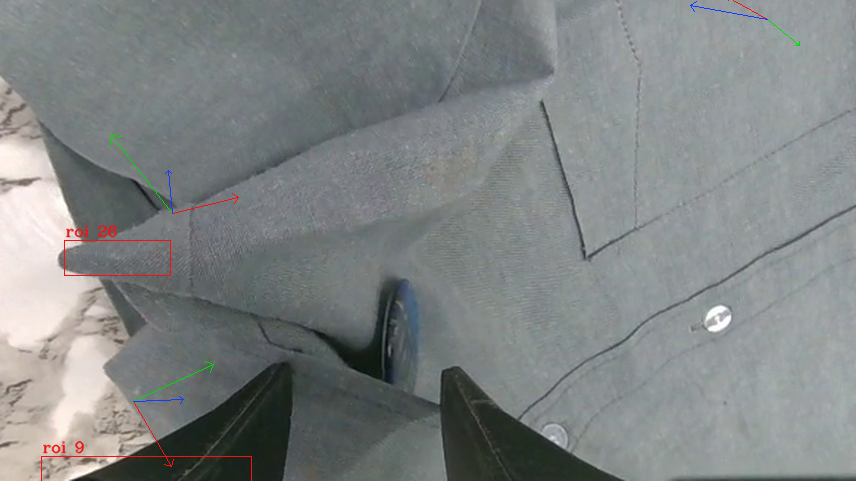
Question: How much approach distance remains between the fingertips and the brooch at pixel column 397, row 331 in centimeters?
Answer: 2.2 cm

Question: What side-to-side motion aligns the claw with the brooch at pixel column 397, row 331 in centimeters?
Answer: 0.9 cm right

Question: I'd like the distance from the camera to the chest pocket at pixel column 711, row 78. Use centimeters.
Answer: 19.3 cm

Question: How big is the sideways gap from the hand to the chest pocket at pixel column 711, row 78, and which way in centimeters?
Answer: 11.6 cm right

